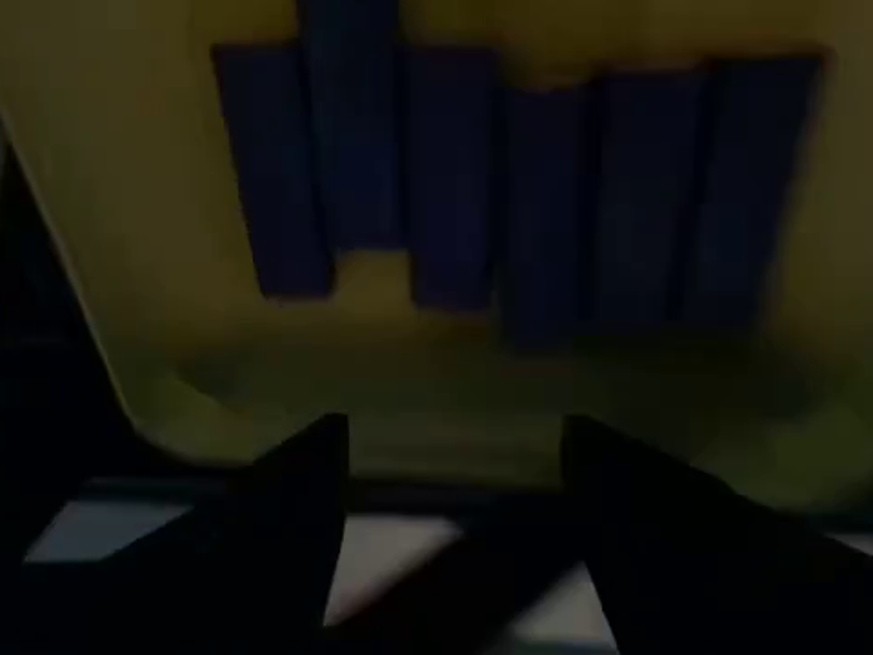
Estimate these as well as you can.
1. Which way must the yellow bin located at 792,408 move to reach the purple block located at 259,70, left or right?
left
2. To be placed on the purple block located at 259,70, does the yellow bin located at 792,408 have to go down or up in the frame?
up
3. Does the purple block located at 259,70 have a width smaller than 3 centimeters?
Yes
